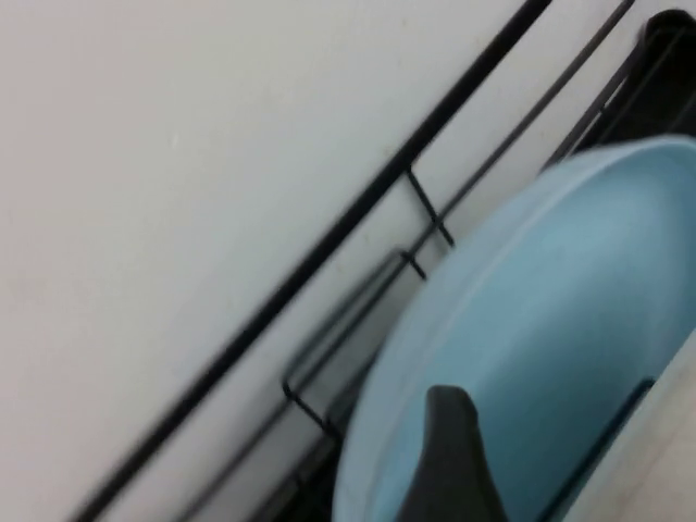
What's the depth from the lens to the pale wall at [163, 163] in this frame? About 26.9 cm from the camera.
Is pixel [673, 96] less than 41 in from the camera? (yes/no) Yes
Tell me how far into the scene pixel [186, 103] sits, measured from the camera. Estimated at 26.5 cm.
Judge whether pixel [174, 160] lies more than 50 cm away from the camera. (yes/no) No
